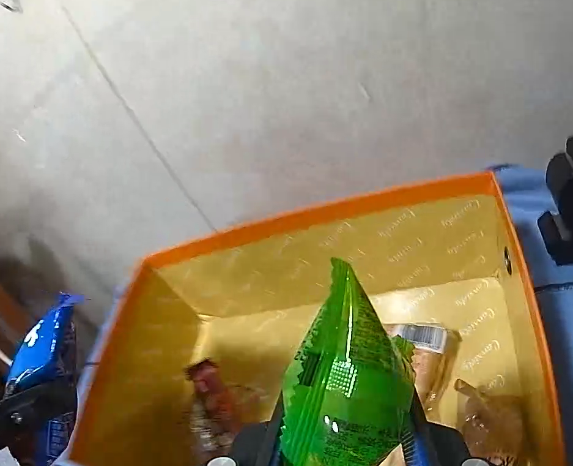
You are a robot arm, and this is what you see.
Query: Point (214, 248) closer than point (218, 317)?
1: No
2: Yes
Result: 2
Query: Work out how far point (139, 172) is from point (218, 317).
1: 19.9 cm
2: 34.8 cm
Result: 1
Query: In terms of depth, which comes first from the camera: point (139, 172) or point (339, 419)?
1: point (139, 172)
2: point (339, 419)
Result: 2
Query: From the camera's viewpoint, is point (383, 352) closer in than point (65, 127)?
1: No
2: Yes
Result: 2
